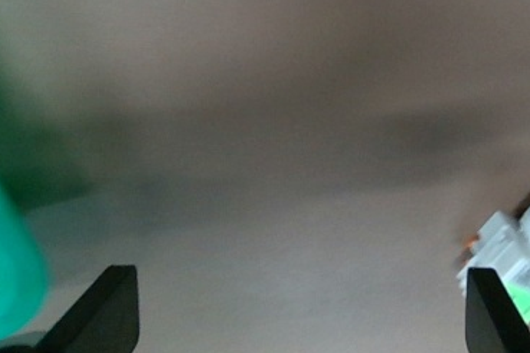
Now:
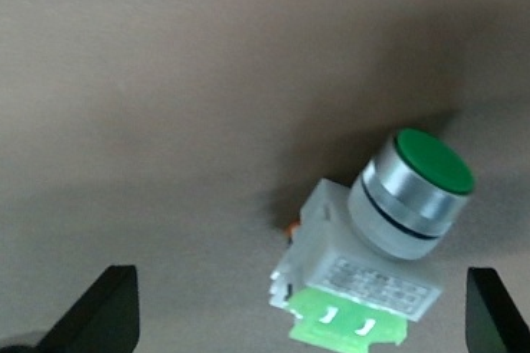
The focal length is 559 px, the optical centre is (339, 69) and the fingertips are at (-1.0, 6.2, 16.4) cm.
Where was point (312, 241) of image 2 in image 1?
[499, 255]
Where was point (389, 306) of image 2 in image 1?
out of view
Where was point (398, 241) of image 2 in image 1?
out of view
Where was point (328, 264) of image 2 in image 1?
[516, 269]
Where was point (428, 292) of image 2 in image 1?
out of view
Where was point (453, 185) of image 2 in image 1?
out of view
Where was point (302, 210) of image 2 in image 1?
[481, 230]
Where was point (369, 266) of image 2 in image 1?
out of view
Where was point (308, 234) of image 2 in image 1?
[491, 249]
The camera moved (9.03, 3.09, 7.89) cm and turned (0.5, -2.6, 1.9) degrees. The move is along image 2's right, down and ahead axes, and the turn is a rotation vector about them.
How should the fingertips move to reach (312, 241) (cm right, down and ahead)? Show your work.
Same point in image 1: (499, 255)
Lens distortion: small
With the camera's turn undone = (499, 255) rotated by (-0.5, 2.6, -1.9) degrees = (534, 257)
Shift in x = 534 - 312 = 222 px
Pixels from centre = 534 - 339 = 195 px
Depth = (focal length · move right - pixels from centre · move ahead) / shift = (559 · 9.03 - 195 · 7.89) / 222 = (5047.77 - 1538.55) / 222 = 3509.22 / 222 = 15.8 cm
Right of the camera = (x - centre x) · depth / focal length = (312 - 339) · 15.8 / 559 = -0.8 cm
Down from the camera = (y - centre y) · depth / focal length = (241 - 69) · 15.8 / 559 = 4.9 cm
From the fingertips = (right, down, depth) - fingertips = (-0.8, 4.9, 15.8) - (-1.0, 6.2, 16.4) = (0.2, -1.3, -0.6) cm
Between the fingers? maybe
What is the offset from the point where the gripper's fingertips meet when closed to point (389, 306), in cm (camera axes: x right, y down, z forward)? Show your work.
Same point in image 1: out of view, so can't triangulate
Depth ≈ 15.4 cm
Right of the camera = (x - centre x) · depth / focal length = (389 - 339) · 15.4 / 559 = 1.4 cm
Down from the camera = (y - centre y) · depth / focal length = (306 - 69) · 15.4 / 559 = 6.5 cm
From the fingertips = (right, down, depth) - fingertips = (1.4, 6.5, 15.4) - (-1.0, 6.2, 16.4) = (2.4, 0.3, -1.0) cm
Between the fingers? maybe
